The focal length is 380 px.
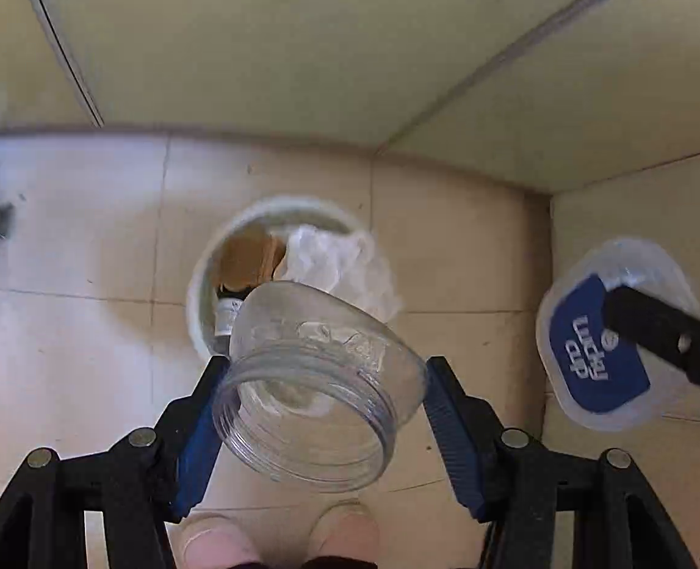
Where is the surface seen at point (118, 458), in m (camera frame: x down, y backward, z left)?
(0.037, -0.062, 0.048)

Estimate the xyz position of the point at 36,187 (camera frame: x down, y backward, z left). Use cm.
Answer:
(-12.3, -34.9, 40.6)

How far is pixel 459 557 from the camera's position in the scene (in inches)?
23.37

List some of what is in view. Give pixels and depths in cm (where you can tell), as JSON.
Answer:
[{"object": "clear plastic jar", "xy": [317, 395]}, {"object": "tiled floor", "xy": [54, 353], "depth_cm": 36.2}, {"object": "small round bin", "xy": [207, 267]}]

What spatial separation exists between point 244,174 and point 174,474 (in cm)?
43.9

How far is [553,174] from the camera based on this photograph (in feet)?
1.67

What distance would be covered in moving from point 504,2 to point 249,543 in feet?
2.14

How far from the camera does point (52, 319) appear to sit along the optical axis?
0.36 meters

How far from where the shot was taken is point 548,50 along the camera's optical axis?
233mm

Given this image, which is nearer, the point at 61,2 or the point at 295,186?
the point at 61,2

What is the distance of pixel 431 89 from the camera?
1.082 ft

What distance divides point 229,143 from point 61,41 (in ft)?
0.87

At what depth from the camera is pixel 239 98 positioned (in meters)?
0.35

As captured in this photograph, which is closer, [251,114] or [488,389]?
[251,114]

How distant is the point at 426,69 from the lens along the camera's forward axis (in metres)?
0.29

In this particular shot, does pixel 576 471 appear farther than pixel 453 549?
No

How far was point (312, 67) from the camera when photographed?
0.30 m

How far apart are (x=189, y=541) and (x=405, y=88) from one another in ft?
2.01
